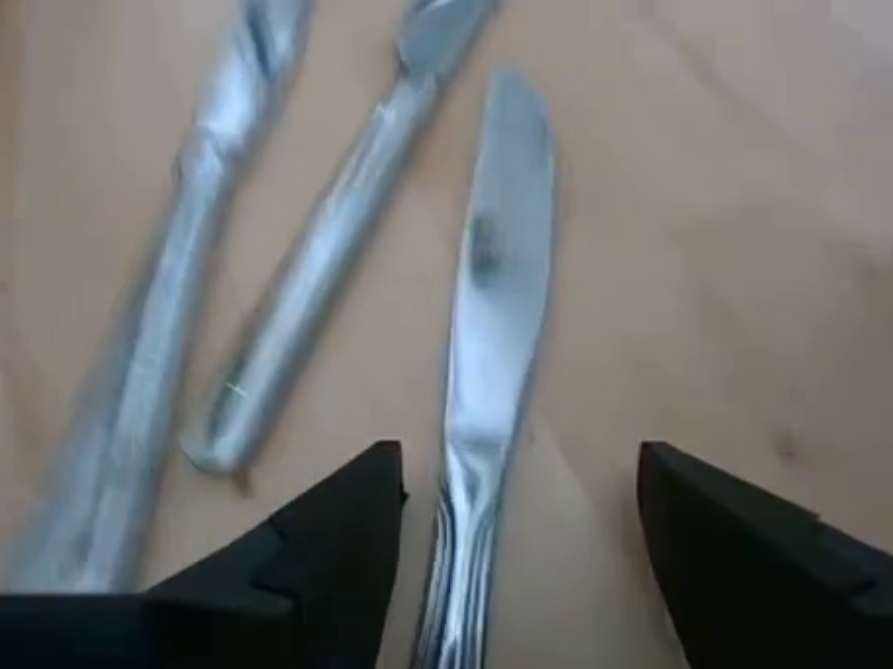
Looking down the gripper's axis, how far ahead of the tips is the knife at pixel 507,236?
0.046m
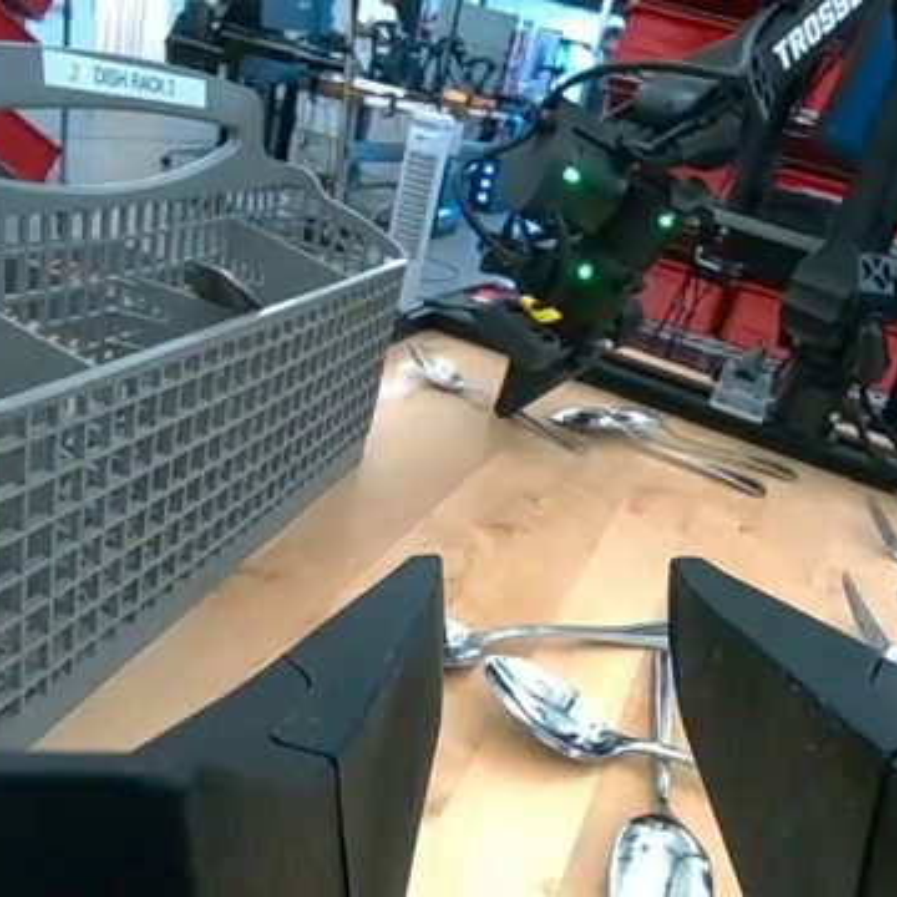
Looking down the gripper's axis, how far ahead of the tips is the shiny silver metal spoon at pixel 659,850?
0.119m
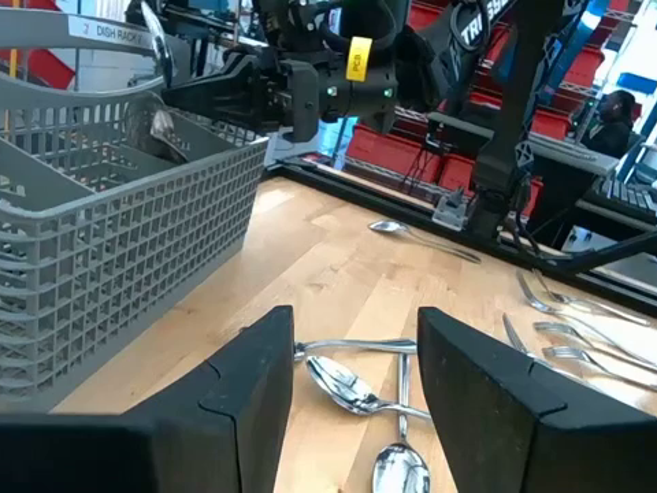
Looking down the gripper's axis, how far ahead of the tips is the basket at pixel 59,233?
0.111m
